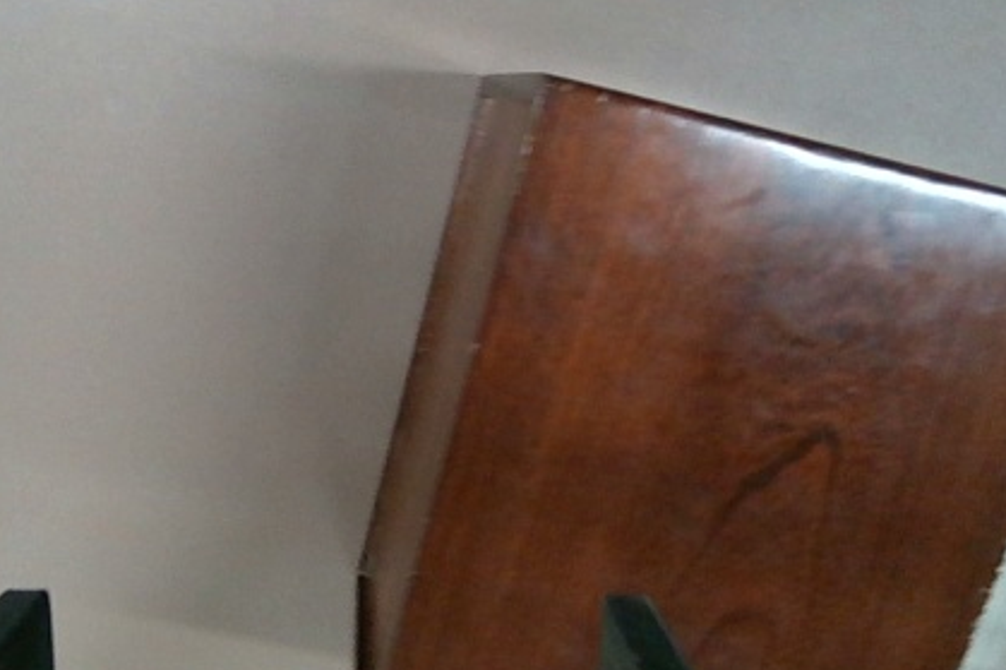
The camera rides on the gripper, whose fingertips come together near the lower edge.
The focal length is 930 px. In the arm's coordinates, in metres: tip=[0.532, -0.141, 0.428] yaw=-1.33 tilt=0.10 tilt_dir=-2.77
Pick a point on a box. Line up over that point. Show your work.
Box: at (738, 474)
Going straight down, the gripper lands at: (359, 262)
Error right in the picture ≈ 0.165 m
Error up in the picture ≈ -0.063 m
Picture right, in the arm's axes = (cos(yaw), sin(yaw)) = (cos(-1.33), sin(-1.33)) = (0.238, -0.971)
Picture up, in the arm's axes = (-sin(yaw), cos(yaw)) = (0.971, 0.238)
Move = error right · picture right + error up · picture up = 0.165 · (0.238, -0.971) + (-0.063) · (0.971, 0.238) = (-0.022, -0.175) m
Goal = tip + move = (0.532, -0.141) + (-0.022, -0.175) = (0.510, -0.316) m
Distance to move = √((-0.022)² + (-0.175)²) = 0.176 m
Lined up before moving (within 0.02 m)? 0.176 ≥ 0.02, so no
